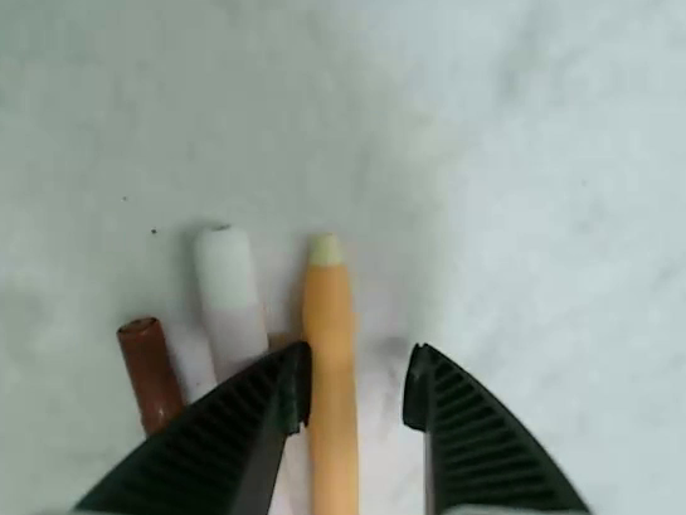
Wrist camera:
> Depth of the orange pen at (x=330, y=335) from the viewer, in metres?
Approx. 0.130 m.
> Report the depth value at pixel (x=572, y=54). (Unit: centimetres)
Approx. 12.0 cm.
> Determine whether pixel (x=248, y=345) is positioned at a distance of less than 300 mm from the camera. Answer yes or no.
Yes.
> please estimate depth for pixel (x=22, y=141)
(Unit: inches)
Approx. 4.7 in.
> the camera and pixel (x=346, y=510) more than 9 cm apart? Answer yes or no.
Yes.
